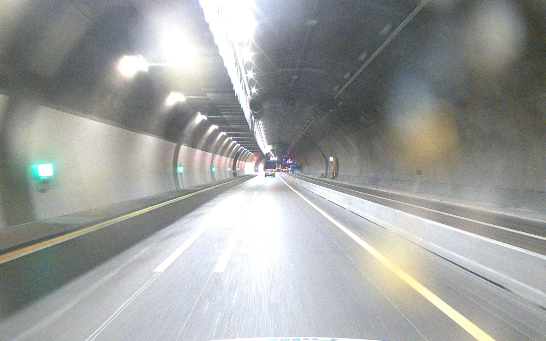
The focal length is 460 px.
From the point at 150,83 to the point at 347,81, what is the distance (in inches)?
661

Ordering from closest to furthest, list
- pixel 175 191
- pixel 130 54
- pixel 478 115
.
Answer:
1. pixel 130 54
2. pixel 478 115
3. pixel 175 191

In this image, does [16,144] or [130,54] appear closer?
[16,144]

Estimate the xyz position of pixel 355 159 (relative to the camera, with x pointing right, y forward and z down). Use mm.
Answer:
(9366, 55382, -954)

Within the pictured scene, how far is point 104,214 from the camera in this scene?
47.1ft

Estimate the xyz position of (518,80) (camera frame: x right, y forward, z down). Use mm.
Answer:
(9011, 17163, -3120)

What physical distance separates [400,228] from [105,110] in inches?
440

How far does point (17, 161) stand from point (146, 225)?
349 cm

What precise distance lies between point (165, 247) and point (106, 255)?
1.14 meters

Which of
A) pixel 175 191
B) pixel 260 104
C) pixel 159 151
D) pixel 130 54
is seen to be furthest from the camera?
pixel 260 104

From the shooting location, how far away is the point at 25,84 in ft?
36.0

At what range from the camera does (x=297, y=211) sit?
660 inches

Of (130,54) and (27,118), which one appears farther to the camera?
(130,54)

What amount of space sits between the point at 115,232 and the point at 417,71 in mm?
17832

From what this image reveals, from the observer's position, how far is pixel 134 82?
17.5 meters

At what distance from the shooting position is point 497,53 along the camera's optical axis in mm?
17110

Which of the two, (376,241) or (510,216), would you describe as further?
(510,216)

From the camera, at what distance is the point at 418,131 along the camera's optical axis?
30268mm

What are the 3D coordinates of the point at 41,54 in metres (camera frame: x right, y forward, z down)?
(-5.70, 11.09, -2.61)

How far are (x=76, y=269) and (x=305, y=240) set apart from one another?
4769mm

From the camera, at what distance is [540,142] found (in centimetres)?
1769

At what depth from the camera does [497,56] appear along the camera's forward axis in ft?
56.4

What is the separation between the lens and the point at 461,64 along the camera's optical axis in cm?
1959
